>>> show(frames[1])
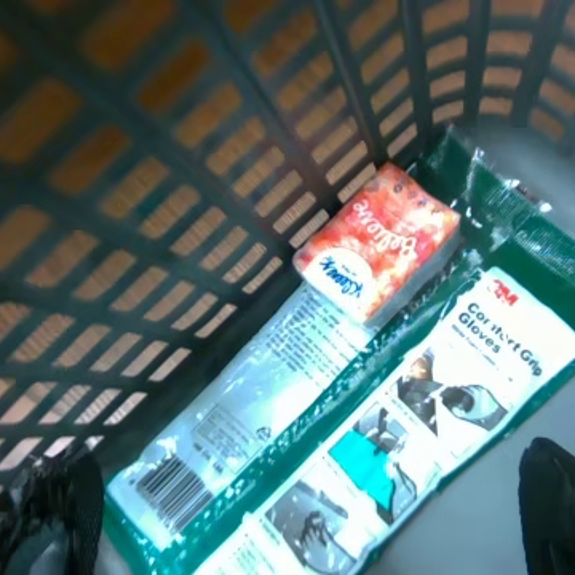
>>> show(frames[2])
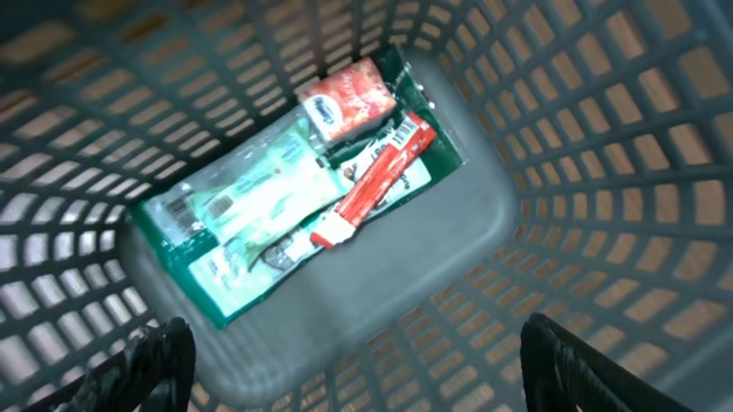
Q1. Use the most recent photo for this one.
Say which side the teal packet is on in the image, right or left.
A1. left

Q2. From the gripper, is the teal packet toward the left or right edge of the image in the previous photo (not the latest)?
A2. right

